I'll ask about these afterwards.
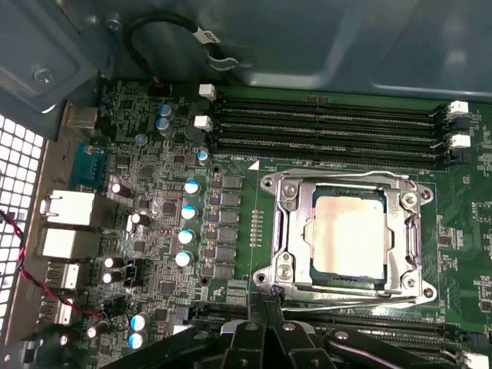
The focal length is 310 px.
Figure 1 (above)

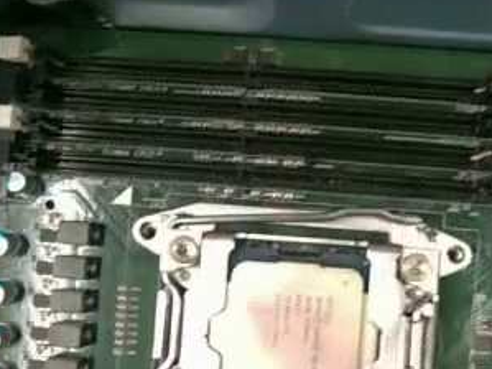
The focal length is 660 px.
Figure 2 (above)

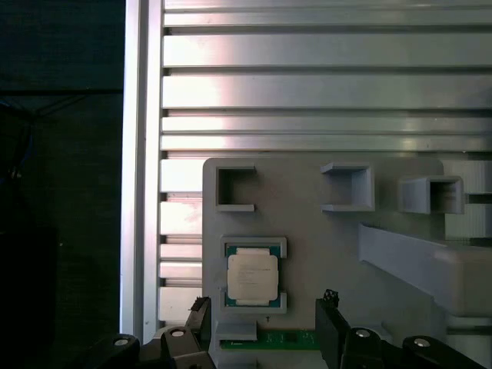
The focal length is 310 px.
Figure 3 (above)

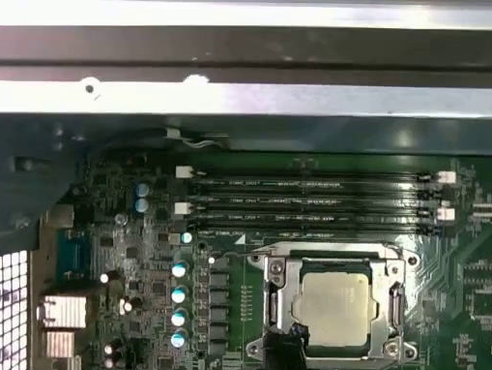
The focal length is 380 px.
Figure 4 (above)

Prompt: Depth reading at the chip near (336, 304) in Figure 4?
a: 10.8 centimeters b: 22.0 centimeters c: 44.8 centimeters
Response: b

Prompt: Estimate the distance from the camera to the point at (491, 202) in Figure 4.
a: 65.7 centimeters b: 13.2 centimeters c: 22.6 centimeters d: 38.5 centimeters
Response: c

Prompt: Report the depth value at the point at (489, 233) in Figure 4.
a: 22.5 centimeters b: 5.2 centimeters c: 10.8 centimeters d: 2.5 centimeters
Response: a

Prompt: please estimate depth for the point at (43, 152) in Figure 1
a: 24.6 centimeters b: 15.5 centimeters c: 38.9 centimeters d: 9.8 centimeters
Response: b

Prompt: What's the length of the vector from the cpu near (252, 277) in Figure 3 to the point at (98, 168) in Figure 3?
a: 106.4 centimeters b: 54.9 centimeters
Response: a

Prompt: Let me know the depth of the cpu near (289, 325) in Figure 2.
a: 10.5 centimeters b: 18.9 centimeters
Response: b

